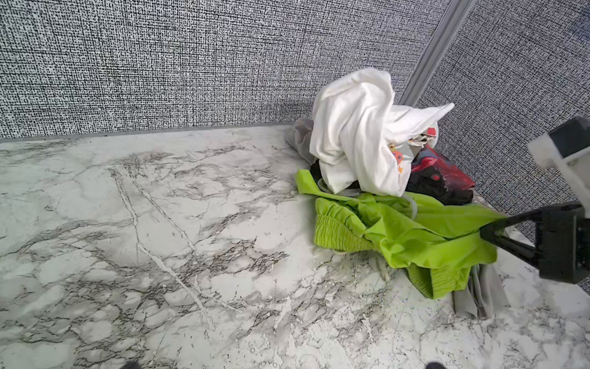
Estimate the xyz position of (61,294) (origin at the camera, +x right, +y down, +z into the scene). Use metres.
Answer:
(-0.267, 0.118, 0.307)

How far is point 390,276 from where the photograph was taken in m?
0.470

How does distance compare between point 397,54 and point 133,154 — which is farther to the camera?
point 397,54

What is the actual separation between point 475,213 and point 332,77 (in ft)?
1.531

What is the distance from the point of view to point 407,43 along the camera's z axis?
0.808m

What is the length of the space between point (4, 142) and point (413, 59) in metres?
0.927

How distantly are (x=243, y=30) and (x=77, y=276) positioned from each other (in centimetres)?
47.7

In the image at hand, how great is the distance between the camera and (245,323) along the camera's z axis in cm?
34.7

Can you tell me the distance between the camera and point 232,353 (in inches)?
12.55

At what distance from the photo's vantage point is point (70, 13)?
1.421ft

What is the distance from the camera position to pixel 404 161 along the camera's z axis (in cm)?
46.8

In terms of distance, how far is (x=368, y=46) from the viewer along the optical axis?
0.752m

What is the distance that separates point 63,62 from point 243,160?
31.9 cm

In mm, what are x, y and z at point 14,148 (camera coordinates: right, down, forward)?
(-431, -51, 429)

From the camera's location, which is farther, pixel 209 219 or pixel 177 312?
pixel 209 219

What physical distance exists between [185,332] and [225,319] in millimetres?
49

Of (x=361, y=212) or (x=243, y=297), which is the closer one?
(x=243, y=297)

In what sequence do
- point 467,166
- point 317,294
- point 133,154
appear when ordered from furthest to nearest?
point 467,166, point 133,154, point 317,294

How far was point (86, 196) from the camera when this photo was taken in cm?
40.6

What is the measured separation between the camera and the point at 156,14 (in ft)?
1.599

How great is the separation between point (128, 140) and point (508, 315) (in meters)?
0.711

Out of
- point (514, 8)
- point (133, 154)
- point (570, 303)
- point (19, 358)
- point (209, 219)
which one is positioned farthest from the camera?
point (514, 8)

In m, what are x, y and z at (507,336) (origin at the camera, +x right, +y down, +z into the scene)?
(0.332, 0.225, 0.453)
